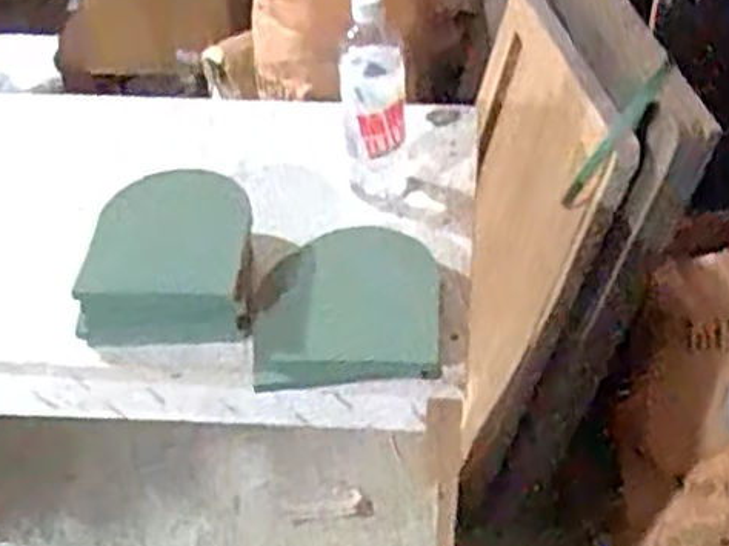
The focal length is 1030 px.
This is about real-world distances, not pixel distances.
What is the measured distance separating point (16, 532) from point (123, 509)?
17.8cm

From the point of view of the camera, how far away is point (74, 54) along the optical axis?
2.76 meters

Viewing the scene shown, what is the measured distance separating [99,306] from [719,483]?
3.252ft

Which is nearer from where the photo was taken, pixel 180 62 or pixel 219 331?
pixel 219 331

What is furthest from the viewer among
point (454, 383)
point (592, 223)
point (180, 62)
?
point (180, 62)

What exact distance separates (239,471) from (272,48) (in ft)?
2.34

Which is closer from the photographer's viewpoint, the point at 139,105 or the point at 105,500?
the point at 139,105

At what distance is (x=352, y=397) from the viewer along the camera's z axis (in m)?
1.25

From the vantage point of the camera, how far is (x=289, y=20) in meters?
1.70

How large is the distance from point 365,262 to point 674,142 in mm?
410

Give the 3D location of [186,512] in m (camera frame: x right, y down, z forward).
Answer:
(-0.293, 0.396, 1.718)

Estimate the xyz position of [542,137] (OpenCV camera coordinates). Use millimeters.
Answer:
(254, -193, 1457)

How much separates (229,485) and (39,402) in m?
0.49

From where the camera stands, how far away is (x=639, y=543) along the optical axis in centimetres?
158.2

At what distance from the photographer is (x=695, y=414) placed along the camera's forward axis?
1471 mm

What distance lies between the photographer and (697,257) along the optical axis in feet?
4.45

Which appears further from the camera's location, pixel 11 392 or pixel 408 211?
pixel 11 392

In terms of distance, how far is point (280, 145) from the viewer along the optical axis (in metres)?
1.16

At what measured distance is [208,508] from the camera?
5.658 feet

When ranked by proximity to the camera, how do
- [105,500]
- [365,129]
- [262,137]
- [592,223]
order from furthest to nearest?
[105,500], [592,223], [262,137], [365,129]

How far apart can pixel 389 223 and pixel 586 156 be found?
334 millimetres

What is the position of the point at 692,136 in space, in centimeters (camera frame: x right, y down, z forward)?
(37.8, -15.7, 117.0)

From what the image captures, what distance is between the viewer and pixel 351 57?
101.1 cm
